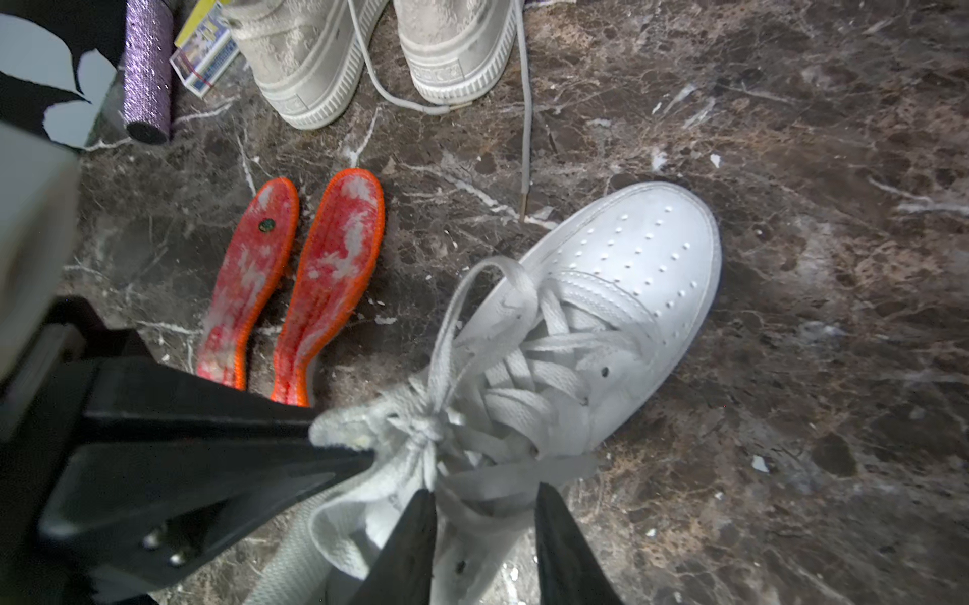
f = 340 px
shift to point the jaws at the shoelace at 455,431: Left: 0.008 meters / up: 0.006 meters.
the shoelace at 455,431 camera depth: 0.110 meters.
